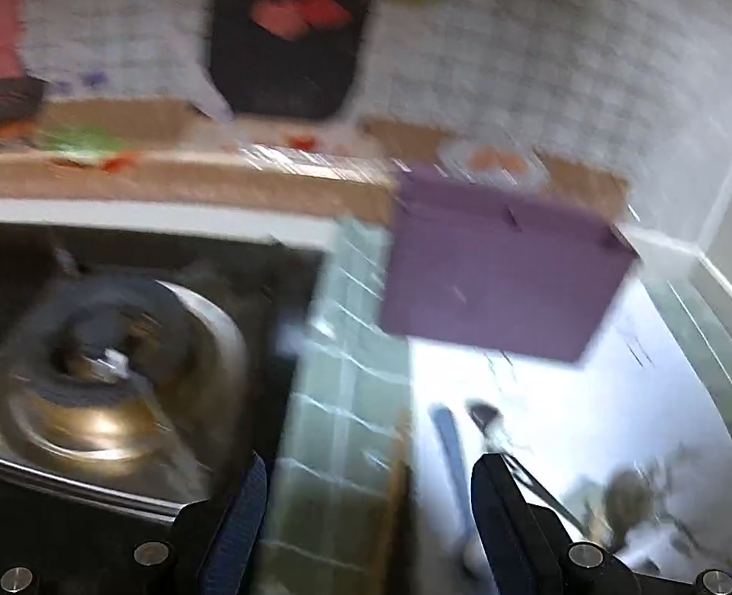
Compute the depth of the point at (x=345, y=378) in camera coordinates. About 30.1 centimetres.
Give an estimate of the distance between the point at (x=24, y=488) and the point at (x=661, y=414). Somewhere around 46.1 centimetres.
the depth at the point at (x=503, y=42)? About 40.8 centimetres.
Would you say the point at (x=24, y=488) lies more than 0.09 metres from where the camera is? yes
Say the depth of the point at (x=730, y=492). Estimated at 27.1 centimetres.
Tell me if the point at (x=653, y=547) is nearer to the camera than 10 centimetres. no
